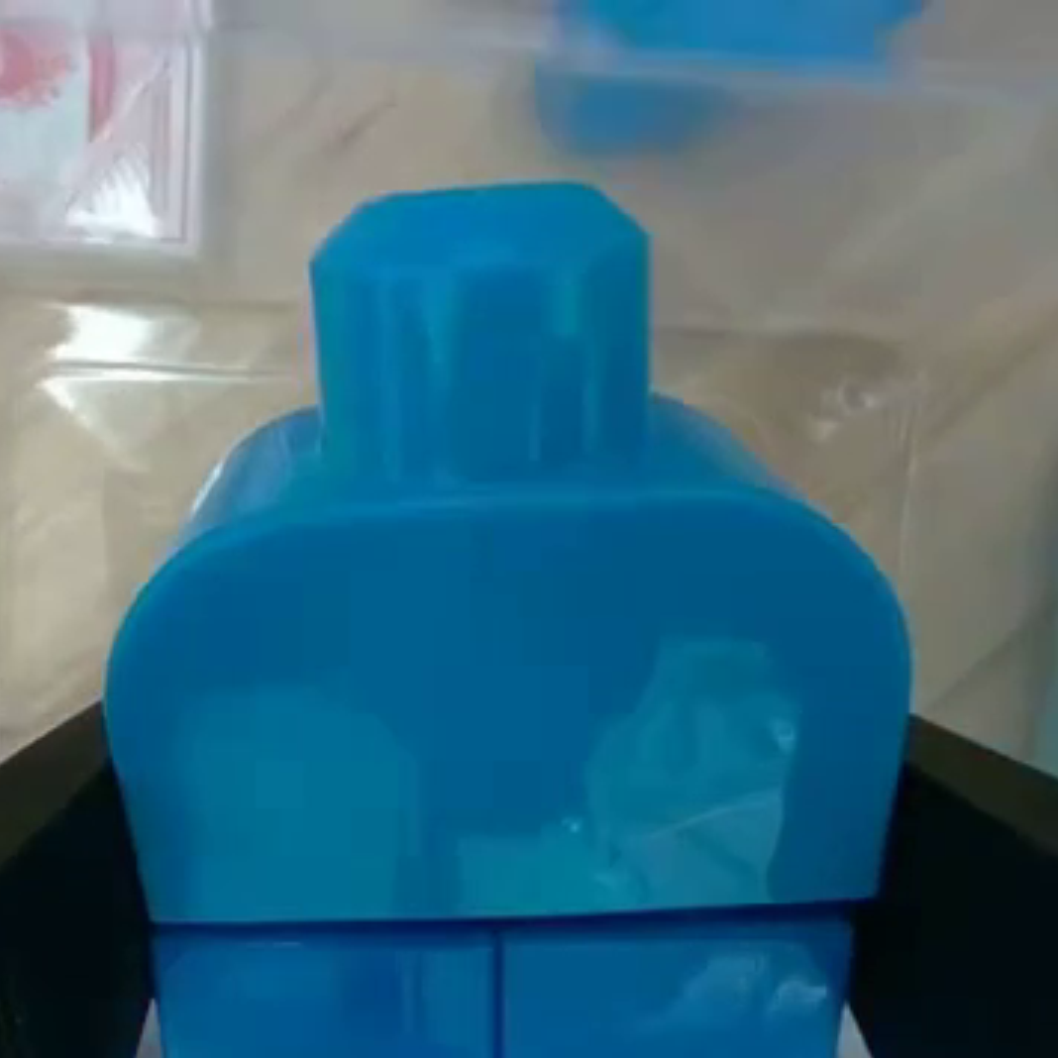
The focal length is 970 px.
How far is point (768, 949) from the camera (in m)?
0.082
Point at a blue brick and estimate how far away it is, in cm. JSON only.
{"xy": [503, 685], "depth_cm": 7.4}
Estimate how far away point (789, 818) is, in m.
0.077
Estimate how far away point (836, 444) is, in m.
0.193
